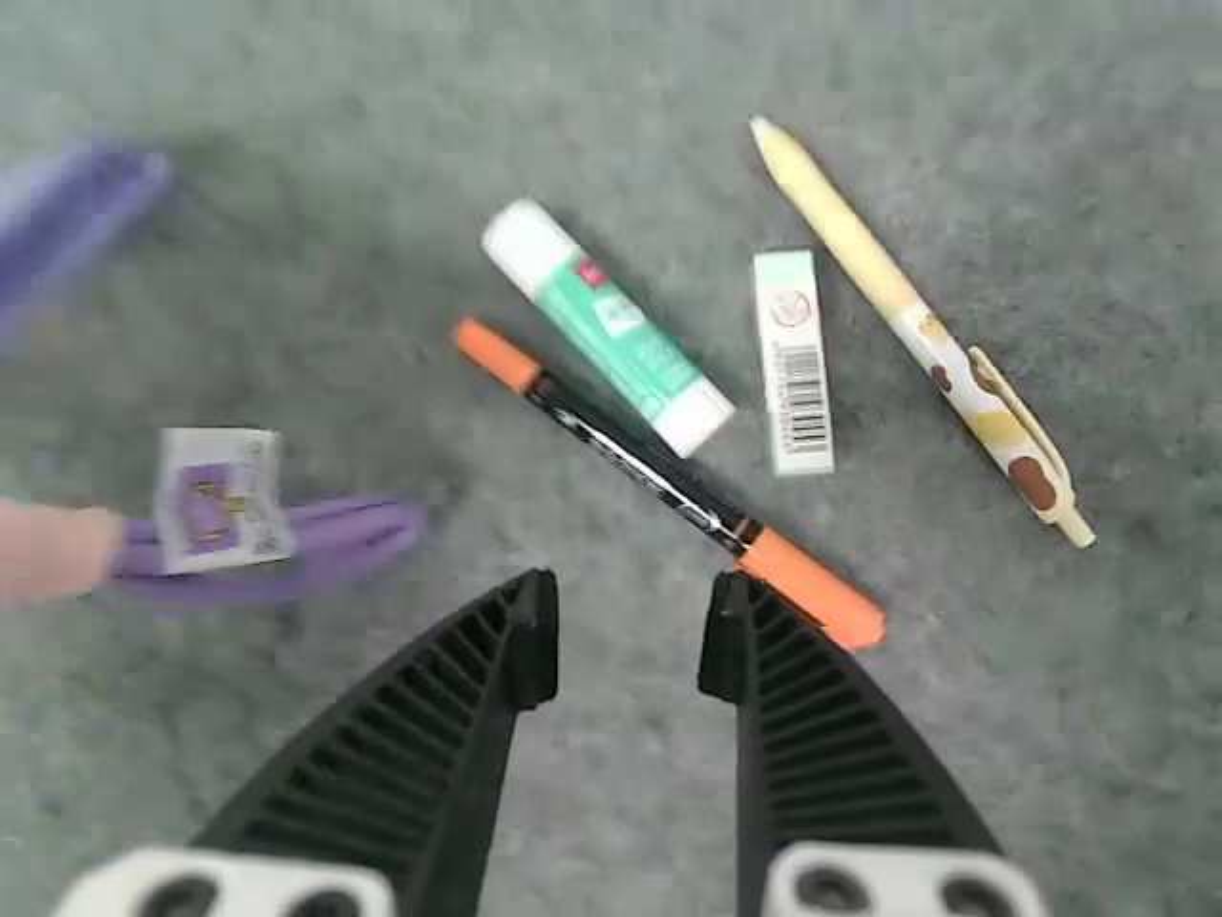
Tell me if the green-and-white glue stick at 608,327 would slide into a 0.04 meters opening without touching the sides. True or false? true
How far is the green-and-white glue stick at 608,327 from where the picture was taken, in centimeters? 22.4 centimeters
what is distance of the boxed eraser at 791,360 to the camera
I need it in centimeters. 22.4 centimeters
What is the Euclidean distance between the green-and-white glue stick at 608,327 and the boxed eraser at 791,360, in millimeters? 48 millimeters
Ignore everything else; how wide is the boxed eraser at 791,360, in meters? 0.016 meters
